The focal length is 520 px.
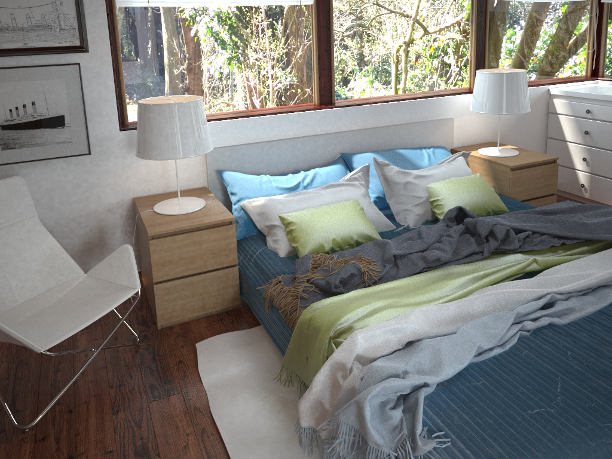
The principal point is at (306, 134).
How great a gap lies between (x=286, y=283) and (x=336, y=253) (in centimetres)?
29

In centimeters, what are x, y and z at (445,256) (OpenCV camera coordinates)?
(62, 54, 232)

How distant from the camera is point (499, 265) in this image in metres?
2.35

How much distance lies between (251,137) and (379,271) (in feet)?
4.31

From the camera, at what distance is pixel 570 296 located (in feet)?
6.97

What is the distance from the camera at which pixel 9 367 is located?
2.34m

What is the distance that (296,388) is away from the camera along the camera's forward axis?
6.95 feet

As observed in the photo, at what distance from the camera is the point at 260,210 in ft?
9.45

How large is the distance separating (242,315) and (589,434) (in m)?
1.67

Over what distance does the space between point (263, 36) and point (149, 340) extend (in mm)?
1885

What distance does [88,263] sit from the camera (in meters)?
3.00

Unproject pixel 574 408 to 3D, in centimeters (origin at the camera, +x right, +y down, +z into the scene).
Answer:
(80, 81, 155)

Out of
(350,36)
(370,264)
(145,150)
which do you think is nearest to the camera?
(370,264)

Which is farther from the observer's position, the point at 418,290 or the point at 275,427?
the point at 418,290

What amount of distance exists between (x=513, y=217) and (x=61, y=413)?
223 centimetres

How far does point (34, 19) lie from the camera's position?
2.65 m

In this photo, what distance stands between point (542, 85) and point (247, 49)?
2.51 metres

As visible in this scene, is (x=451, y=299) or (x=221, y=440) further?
(x=451, y=299)

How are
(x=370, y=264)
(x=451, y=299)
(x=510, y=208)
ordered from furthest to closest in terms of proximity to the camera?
(x=510, y=208)
(x=370, y=264)
(x=451, y=299)

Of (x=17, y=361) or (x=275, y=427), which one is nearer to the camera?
(x=275, y=427)

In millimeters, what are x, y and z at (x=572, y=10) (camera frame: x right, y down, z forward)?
(2273, -1060, 4443)

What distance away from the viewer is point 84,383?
221 cm

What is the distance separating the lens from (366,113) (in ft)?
11.8
